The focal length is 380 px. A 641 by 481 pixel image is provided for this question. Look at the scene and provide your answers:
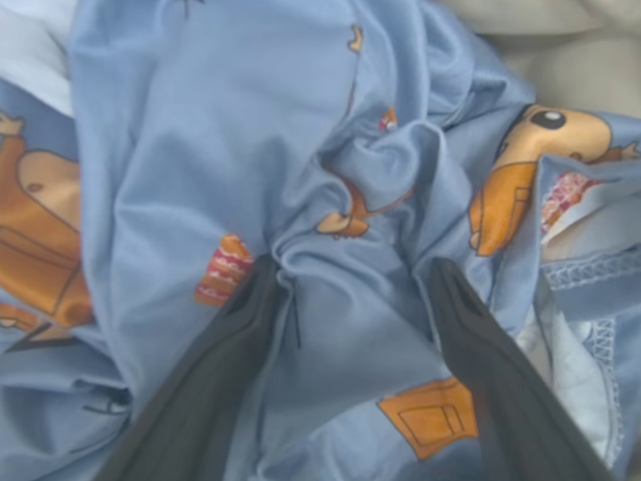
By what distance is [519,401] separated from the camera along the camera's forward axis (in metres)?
0.063

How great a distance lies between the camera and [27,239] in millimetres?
103

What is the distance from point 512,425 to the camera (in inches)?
2.43

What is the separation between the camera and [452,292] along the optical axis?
0.284 feet

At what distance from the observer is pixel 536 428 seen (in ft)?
0.193

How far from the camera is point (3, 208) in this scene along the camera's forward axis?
103mm
